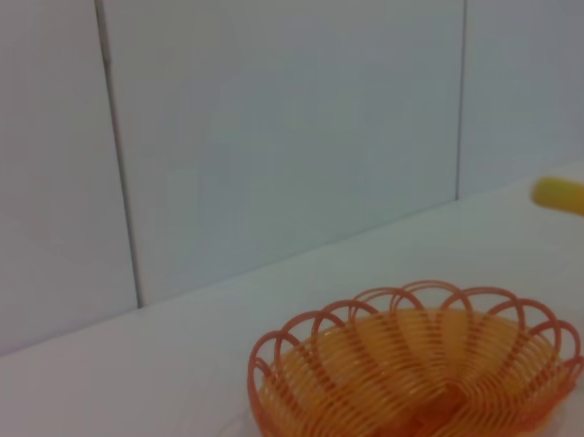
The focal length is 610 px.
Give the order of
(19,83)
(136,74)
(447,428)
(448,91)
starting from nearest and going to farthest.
1. (447,428)
2. (19,83)
3. (136,74)
4. (448,91)

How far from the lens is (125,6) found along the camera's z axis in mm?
395

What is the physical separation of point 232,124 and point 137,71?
87mm

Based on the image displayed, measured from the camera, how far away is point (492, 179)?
0.73 metres

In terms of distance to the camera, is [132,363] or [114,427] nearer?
[114,427]

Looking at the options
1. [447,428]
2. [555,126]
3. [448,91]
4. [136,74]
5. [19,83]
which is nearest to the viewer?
[447,428]

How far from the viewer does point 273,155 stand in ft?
1.66

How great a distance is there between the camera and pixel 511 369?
33.7cm

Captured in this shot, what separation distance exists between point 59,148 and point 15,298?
0.337 ft

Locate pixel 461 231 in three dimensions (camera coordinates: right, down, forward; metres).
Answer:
(0.164, 0.012, 0.602)

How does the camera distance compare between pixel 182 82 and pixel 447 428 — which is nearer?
pixel 447 428

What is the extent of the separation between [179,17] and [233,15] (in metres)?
0.04

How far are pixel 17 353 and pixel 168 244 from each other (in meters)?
0.13

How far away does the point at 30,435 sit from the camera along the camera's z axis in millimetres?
324

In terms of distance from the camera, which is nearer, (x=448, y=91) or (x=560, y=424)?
(x=560, y=424)

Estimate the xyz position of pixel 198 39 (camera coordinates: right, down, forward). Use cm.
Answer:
(-6.6, -12.7, 43.5)

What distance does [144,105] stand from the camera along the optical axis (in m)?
0.42

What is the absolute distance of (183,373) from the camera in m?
0.38

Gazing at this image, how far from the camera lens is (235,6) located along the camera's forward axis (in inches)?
17.61

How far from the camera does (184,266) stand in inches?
18.81

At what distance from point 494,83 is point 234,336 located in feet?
1.44

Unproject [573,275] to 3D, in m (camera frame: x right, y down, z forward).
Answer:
(0.222, 0.045, 0.492)

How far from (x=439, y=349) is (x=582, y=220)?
335 mm
